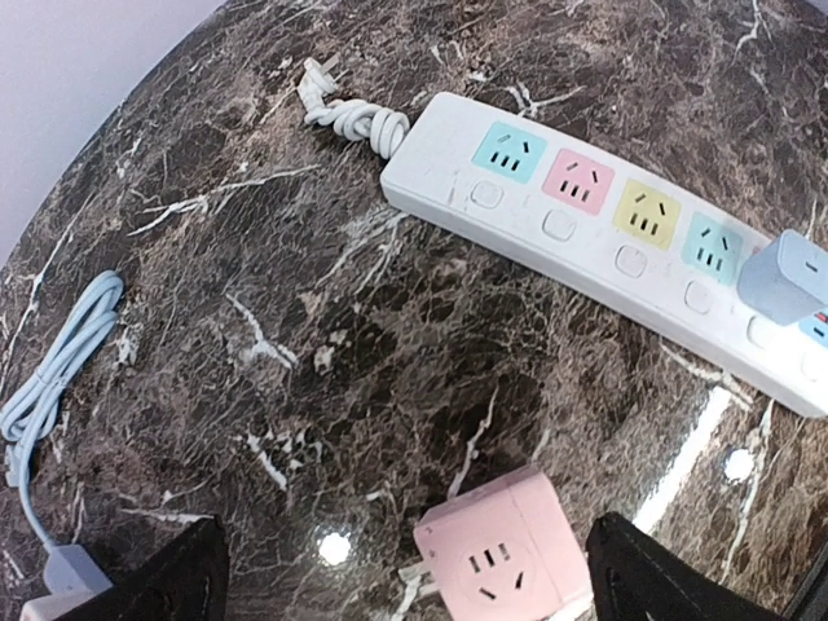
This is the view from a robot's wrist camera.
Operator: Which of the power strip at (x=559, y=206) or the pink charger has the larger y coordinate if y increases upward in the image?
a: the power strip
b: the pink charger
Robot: a
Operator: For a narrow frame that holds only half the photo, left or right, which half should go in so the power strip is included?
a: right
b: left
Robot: a
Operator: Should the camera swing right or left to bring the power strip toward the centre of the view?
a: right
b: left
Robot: a
